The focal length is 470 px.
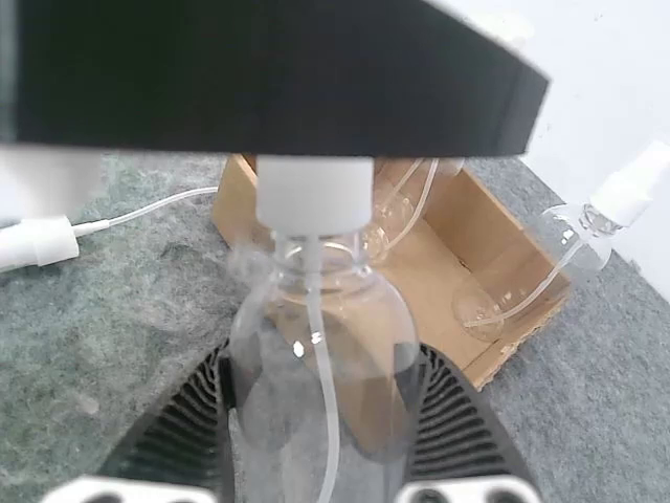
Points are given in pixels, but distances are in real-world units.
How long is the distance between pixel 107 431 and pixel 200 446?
0.403 feet

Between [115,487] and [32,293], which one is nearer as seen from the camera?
[115,487]

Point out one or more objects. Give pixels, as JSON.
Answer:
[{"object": "clear bottle", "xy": [319, 357]}]

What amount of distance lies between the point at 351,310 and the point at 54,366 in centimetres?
15.8

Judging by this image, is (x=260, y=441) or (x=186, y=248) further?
(x=186, y=248)

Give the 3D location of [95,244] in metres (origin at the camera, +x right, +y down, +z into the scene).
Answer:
(-0.121, -0.004, 0.230)

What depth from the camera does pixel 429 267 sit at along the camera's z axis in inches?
13.51

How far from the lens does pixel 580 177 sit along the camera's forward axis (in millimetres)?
516

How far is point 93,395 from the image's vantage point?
0.19m

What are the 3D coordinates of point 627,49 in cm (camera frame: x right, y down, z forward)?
(26.8, -19.2, 44.7)

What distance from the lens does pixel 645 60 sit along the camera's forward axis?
1.450 feet

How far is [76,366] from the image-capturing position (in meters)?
0.20

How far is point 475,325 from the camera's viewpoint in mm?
311

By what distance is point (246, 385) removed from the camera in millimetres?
107

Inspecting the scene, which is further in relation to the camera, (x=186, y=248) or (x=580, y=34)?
(x=580, y=34)

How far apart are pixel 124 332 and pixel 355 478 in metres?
0.15

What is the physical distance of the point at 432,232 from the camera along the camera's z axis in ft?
1.21

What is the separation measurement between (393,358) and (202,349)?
14.1 cm
